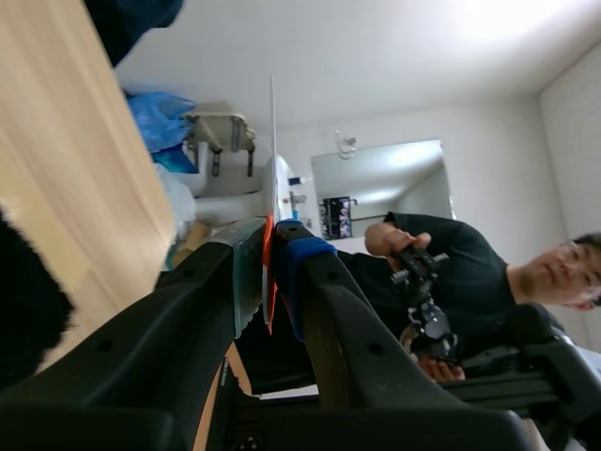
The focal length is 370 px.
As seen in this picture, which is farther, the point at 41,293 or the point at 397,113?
the point at 397,113

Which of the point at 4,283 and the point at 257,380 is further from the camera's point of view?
the point at 257,380

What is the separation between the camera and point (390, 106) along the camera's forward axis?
239.8 centimetres

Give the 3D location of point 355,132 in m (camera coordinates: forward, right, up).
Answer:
(2.581, 0.347, 0.635)

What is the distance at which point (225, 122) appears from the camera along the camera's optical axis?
7.162 feet

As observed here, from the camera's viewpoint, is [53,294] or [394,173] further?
[394,173]

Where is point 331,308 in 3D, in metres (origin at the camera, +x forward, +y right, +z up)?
(0.076, 0.005, -0.018)

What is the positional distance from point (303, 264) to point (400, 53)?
6.443 ft

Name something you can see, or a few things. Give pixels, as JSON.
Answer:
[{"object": "thin flat sheet", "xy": [272, 142]}]

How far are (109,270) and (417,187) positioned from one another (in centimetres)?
252.7

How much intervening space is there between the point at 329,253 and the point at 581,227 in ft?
8.677

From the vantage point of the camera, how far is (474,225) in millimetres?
2454

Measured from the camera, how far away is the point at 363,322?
7.2cm

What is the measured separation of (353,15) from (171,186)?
1.380 m

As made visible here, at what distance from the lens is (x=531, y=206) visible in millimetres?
2408

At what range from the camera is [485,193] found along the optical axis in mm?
2454

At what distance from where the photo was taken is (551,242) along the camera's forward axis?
7.801ft

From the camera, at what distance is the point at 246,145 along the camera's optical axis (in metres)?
2.397
